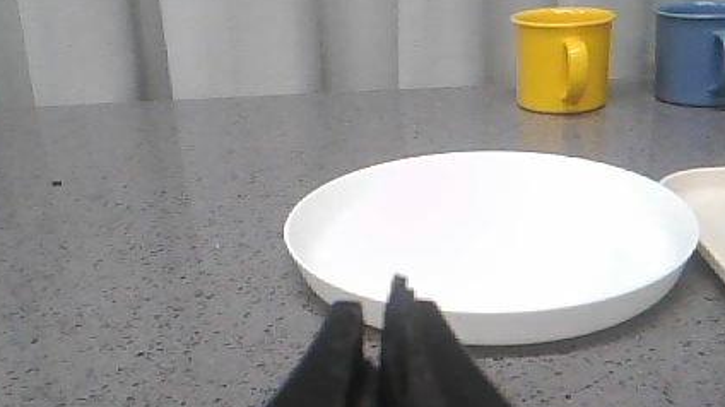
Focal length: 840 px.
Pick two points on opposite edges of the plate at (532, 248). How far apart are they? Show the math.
Real span ~ 17.2 cm
Edges: (288, 247), (693, 247)
Span in the image = 693 - 288 = 405 px
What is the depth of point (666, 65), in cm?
62.3
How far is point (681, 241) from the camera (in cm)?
36.3
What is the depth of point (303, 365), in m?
0.102
